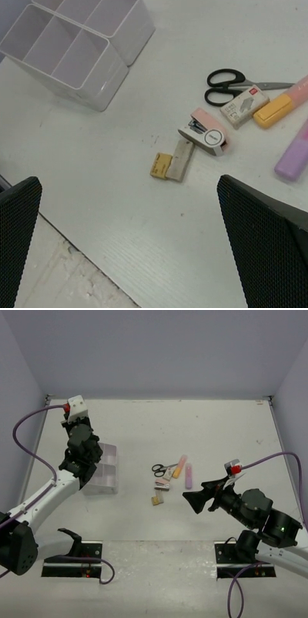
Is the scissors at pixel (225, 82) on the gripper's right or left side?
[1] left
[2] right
[2]
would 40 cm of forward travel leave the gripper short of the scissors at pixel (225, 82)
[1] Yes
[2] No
[2]
